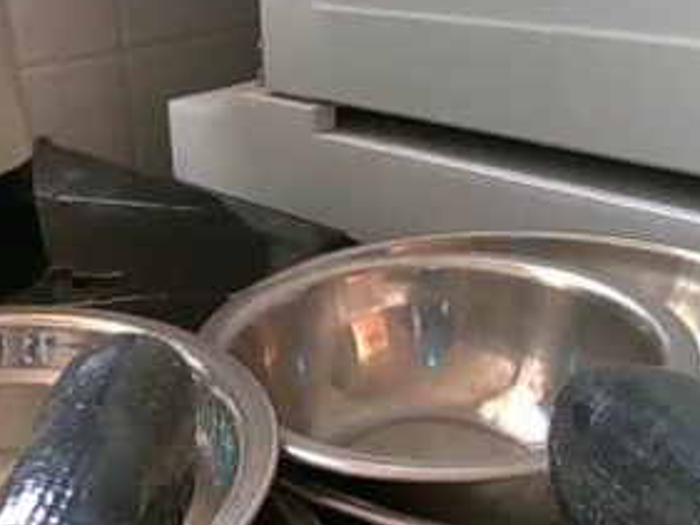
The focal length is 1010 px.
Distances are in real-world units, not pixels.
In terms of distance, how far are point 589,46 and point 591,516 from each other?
33.8 centimetres

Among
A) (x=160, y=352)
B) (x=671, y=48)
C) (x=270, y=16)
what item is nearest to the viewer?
(x=160, y=352)

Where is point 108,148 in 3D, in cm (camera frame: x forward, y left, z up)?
(70.0, 17.2, 8.2)

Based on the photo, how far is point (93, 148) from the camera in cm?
69.1

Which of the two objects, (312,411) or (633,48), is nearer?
(312,411)

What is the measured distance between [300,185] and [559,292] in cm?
28.7

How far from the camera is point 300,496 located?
21.1 cm

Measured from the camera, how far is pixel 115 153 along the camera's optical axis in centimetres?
70.4

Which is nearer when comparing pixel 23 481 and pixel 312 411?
pixel 23 481

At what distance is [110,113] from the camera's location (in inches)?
27.31

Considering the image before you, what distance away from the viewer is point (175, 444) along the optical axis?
0.264 ft

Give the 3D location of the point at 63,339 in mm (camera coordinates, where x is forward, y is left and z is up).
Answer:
(249, 74, -19)

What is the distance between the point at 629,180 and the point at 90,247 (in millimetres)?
240

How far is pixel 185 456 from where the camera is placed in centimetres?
8.3

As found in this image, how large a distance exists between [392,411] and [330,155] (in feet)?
0.861

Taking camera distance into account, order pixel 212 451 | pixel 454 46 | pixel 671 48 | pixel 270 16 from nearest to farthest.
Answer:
pixel 212 451, pixel 671 48, pixel 454 46, pixel 270 16

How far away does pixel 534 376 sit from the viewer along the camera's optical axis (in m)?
0.279

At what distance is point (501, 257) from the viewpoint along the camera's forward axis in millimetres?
298

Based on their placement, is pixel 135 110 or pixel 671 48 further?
pixel 135 110

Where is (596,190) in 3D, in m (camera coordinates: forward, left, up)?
(0.415, -0.097, 0.028)

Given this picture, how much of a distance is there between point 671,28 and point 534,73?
0.062 m

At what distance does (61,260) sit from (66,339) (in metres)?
0.212

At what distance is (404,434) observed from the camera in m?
0.276
